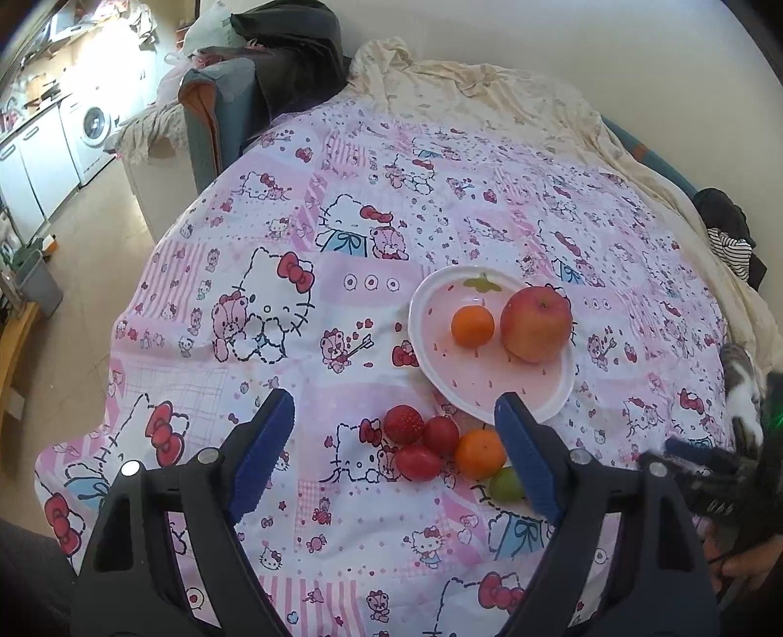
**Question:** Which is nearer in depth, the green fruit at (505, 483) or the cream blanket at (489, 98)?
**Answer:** the green fruit

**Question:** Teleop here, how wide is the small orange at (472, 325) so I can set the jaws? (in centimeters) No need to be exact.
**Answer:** 4cm

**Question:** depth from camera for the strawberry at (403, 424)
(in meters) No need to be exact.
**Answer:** 0.22m

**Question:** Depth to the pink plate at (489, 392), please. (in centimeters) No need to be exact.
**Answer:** 28cm

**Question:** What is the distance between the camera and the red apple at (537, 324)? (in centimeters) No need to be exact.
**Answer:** 27cm

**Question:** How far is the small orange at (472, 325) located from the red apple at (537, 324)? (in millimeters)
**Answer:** 65mm

